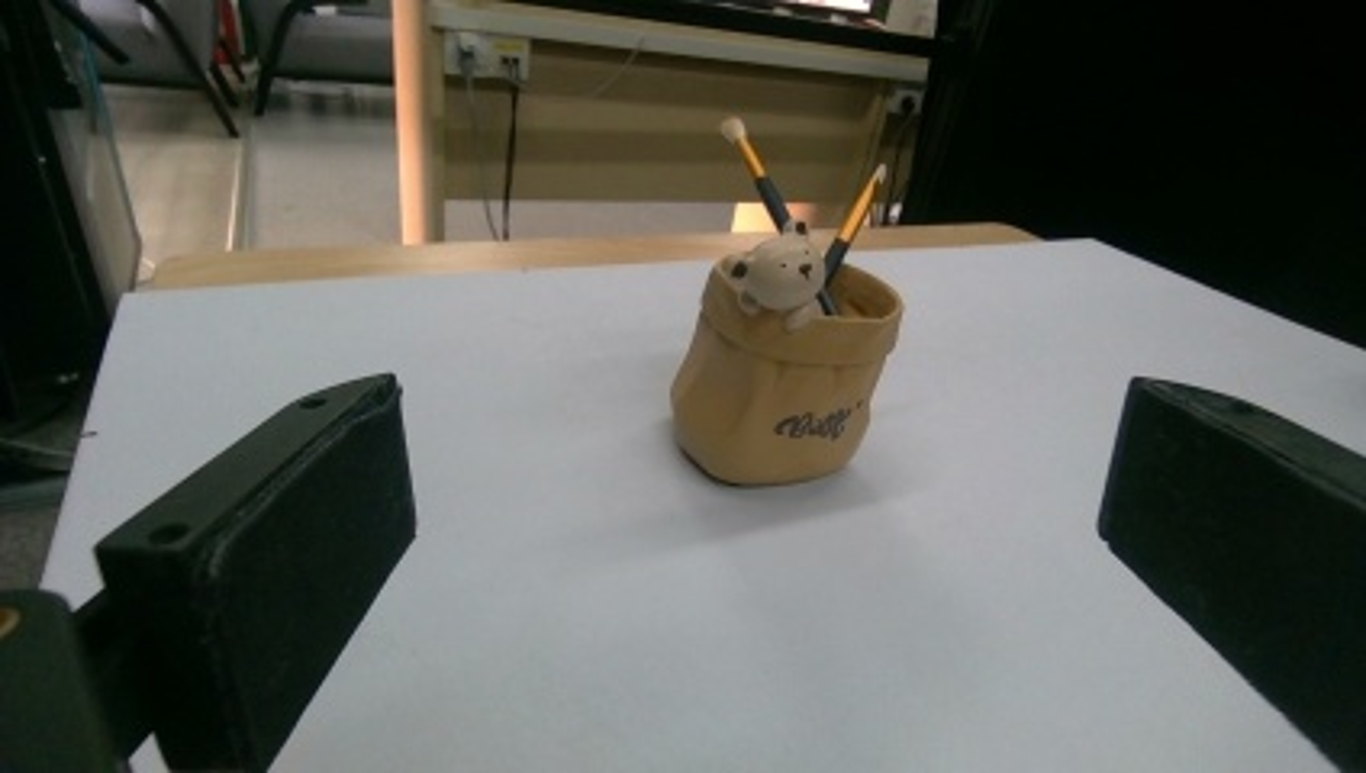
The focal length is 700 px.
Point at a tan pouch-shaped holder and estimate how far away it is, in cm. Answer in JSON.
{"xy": [771, 394], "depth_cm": 25.8}
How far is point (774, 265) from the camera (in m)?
0.23
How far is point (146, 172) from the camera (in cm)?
234.8
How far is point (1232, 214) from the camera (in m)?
1.02
